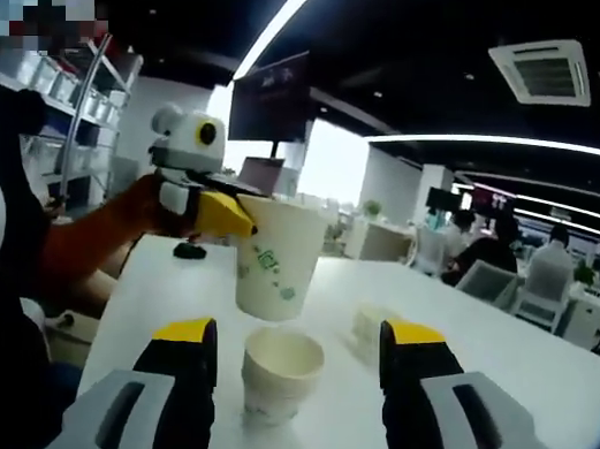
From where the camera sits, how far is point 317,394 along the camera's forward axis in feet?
0.903

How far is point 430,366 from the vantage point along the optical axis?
67 millimetres

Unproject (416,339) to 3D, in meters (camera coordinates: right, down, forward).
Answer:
(0.048, 0.048, 0.085)

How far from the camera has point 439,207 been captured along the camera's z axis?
12.824 ft

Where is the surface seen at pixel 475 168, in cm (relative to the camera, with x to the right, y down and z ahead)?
(473.4, -143.9, 521.8)

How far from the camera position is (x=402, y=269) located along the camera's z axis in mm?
1096

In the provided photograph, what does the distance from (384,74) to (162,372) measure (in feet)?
12.601

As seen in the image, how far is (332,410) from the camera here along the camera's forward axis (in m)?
0.248

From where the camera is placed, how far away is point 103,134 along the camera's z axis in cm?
246.4

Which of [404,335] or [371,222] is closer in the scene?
[404,335]

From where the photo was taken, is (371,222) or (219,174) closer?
(219,174)

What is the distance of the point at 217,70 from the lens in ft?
11.993

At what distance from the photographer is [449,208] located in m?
3.751

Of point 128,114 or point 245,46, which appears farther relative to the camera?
point 128,114

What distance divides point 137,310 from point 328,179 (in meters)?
5.737

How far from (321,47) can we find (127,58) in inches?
105.99

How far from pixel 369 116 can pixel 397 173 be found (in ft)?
8.364

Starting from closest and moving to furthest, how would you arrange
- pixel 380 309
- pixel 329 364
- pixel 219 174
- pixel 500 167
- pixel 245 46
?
pixel 219 174 → pixel 329 364 → pixel 380 309 → pixel 245 46 → pixel 500 167

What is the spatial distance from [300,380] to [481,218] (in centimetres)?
324.6

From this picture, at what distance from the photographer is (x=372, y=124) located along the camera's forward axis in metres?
4.888

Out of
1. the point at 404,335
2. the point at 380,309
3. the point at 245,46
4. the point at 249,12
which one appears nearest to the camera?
the point at 404,335

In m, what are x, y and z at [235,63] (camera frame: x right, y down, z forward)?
(-1.081, -2.696, 3.356)

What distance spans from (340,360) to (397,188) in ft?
23.074
